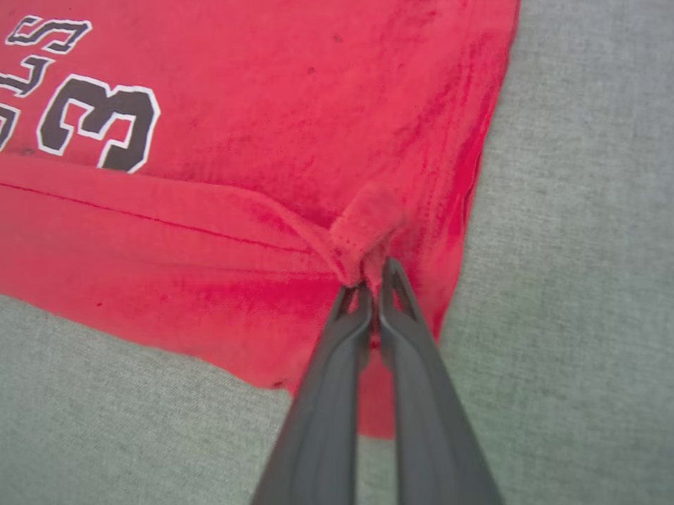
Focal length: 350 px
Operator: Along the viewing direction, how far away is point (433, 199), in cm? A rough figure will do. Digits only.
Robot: 13
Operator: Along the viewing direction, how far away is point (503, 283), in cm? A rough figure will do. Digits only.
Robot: 12
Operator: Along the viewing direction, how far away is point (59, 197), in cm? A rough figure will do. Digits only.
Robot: 17
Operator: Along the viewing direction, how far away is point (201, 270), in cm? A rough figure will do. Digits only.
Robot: 15
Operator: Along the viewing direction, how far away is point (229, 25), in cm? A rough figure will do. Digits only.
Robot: 17
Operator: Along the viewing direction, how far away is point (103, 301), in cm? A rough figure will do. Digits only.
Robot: 16
